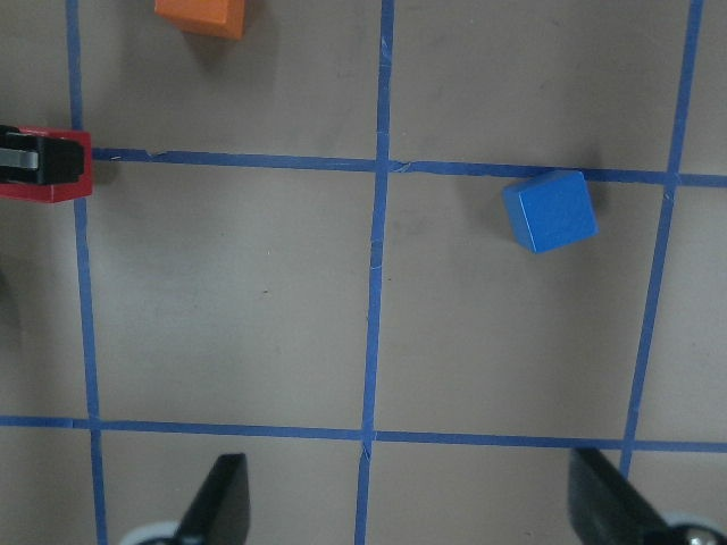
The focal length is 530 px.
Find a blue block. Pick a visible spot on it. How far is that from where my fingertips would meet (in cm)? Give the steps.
Where the fingertips would meet: at (404, 462), depth ≈ 16.0 cm
Blue block: at (551, 211), depth ≈ 38.5 cm
Ahead = object depth - fingertip depth = 38.5 - 16.0 = 22.5 cm
Right of the fingertips ≈ 12.4 cm
Down from the fingertips ≈ -10.2 cm
Distance = sqrt(ahead^2 + right^2 + down^2) = sqrt(22.5^2 + 12.4^2 + (-10.2)^2) = 27.6 cm
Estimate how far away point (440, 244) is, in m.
0.440
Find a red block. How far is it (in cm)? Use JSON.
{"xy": [59, 193], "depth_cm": 36.1}
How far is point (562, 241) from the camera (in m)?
0.390
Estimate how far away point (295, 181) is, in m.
0.429
